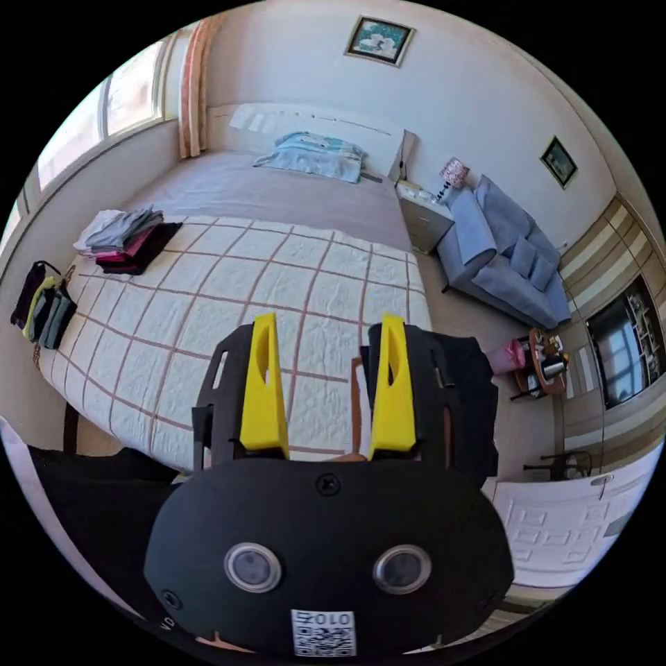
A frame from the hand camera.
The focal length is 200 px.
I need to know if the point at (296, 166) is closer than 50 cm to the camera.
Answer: no
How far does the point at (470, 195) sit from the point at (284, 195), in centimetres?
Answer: 167.3 cm
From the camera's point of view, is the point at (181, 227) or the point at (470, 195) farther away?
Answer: the point at (470, 195)
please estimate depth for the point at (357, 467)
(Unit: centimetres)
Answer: 4.8 cm
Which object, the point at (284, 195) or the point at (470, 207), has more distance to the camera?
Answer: the point at (470, 207)
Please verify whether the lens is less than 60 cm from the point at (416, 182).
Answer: no
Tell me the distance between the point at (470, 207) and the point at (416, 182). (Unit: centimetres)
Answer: 67.2 cm
